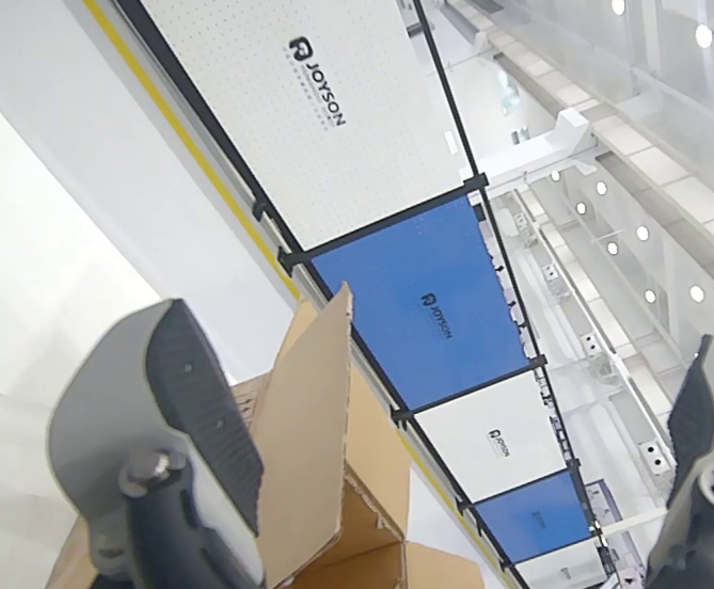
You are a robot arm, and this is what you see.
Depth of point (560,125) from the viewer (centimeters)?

Roughly 669.9 cm.

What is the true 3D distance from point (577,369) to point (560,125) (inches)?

They're about 132.2 in apart.

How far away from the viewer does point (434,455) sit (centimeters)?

421.3 cm, roughly.

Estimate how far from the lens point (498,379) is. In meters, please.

Around 3.728 m.

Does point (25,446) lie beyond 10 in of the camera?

yes

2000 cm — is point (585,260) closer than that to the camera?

yes

